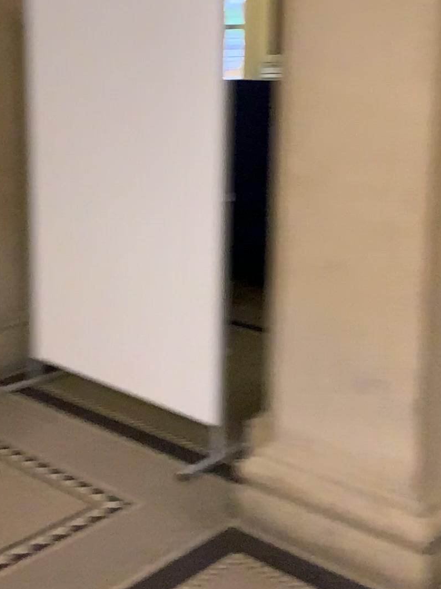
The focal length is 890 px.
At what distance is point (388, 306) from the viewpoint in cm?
265

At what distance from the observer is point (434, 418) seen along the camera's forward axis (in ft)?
9.07

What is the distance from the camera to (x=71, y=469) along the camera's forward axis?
343cm

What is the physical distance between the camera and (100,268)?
3862mm

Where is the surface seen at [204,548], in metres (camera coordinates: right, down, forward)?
(-0.05, 0.81, 2.92)

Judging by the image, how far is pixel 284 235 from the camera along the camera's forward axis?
291 centimetres

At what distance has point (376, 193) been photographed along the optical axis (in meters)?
2.62

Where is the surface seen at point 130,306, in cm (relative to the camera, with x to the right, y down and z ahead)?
(-38, 5, 377)

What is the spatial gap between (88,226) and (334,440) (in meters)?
1.58

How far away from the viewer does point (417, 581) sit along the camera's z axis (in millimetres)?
2688

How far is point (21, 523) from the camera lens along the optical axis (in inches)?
119

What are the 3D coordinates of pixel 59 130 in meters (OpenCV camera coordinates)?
(-0.72, -0.72, 3.89)

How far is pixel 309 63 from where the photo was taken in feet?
8.85

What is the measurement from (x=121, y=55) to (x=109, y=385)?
1436 millimetres
